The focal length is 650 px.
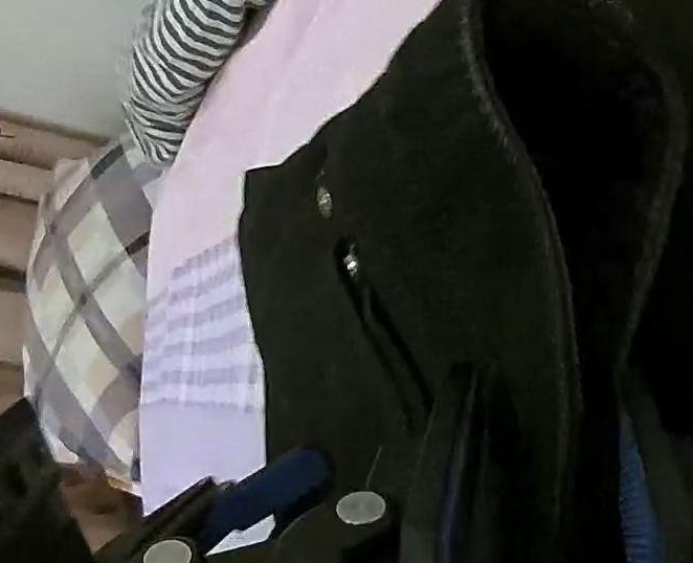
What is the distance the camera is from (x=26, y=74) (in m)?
1.037

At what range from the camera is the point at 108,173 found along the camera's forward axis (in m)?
0.946

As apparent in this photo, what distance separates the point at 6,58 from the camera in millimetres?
986

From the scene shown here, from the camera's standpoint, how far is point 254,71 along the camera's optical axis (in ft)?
1.775

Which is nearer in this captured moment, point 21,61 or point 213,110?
point 213,110

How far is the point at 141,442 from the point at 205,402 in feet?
1.066

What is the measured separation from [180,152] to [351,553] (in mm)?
727

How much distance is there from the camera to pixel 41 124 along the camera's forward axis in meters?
1.201

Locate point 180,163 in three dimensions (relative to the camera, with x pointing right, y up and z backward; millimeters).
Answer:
(-205, 134, -752)

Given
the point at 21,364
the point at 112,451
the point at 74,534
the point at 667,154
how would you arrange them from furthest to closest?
the point at 21,364 > the point at 112,451 > the point at 74,534 > the point at 667,154

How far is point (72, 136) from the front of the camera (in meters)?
1.231

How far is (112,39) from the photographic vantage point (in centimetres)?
92.8

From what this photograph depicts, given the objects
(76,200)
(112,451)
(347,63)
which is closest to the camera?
(347,63)

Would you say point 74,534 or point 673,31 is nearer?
point 673,31

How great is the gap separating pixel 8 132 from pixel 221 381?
3.218 feet

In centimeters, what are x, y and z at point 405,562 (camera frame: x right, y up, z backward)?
(0.6, -3.6, -7.8)

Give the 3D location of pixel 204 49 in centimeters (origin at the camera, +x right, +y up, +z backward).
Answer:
(-14.6, 21.4, -58.3)

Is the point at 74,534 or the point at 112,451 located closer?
the point at 74,534

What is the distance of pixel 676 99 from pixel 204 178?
554 millimetres

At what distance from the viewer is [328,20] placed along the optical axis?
409 millimetres

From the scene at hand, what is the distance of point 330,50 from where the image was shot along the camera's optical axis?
1.293ft

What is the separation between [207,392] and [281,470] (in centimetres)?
26.5
